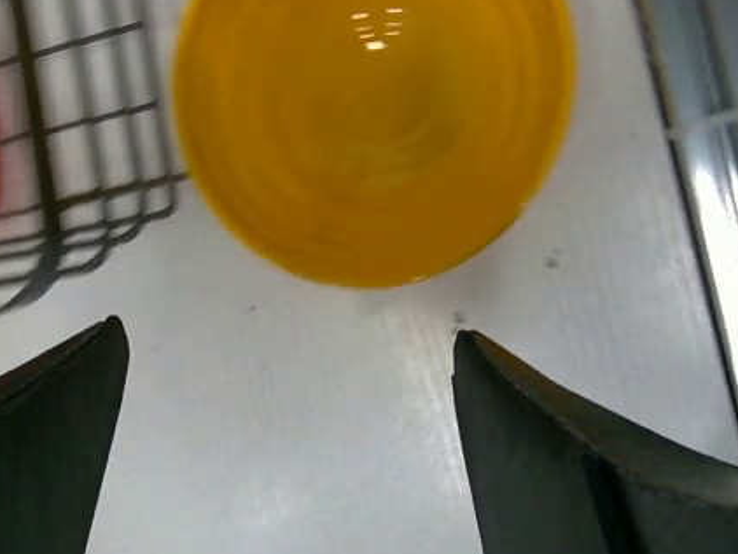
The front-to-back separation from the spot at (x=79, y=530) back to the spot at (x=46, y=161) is 6.7 in.
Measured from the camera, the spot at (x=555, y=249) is 9.8 in away.
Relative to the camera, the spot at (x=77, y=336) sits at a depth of 5.2 in.
